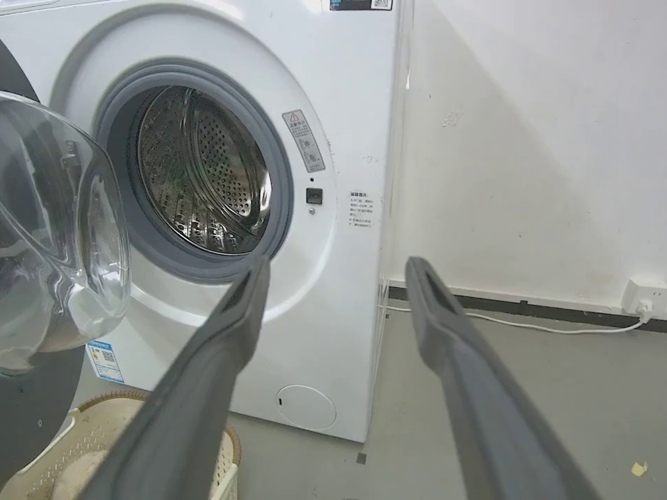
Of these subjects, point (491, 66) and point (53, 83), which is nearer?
point (53, 83)

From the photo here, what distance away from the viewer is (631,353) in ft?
2.855

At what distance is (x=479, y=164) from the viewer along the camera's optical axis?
88.5 cm

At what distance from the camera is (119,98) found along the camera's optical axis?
480mm

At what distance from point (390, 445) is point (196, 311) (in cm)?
44.2

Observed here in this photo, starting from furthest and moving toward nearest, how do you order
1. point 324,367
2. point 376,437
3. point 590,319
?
point 590,319 → point 376,437 → point 324,367

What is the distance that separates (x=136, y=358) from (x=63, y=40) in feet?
1.843

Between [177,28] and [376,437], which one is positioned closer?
[177,28]

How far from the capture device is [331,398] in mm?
593

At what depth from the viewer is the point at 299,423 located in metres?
0.645

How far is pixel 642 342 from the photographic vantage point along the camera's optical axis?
908mm

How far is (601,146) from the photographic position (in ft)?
2.631

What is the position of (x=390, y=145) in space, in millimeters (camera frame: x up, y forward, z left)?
(124, 405, -68)

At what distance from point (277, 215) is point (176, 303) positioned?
27.8cm

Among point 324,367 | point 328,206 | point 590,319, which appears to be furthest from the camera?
point 590,319

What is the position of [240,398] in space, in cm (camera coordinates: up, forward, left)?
(-28.7, 65.7, 17.8)

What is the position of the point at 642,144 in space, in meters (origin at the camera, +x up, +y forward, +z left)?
(0.246, 0.780, -0.723)

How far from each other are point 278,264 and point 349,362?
19.4 cm

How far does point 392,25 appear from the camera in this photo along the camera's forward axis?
13.62 inches

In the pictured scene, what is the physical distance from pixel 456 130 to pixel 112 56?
29.25 inches

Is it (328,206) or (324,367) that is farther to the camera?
(324,367)

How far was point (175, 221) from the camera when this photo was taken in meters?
0.675

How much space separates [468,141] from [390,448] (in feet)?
2.392
